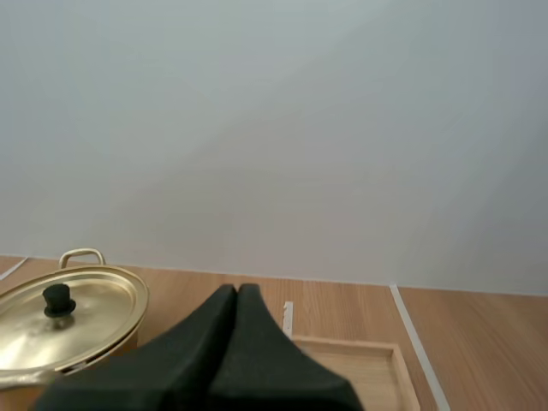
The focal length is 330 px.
[request] What length does the black knob @ column 60, row 303 have? In centimeters, please.
[reply] 3.2
[request] Report the depth value at the black knob @ column 60, row 303. In centimeters, please.
[reply] 32.9
[request] Report the depth value at the wooden tray @ column 373, row 366. In centimeters, please.
[reply] 37.2
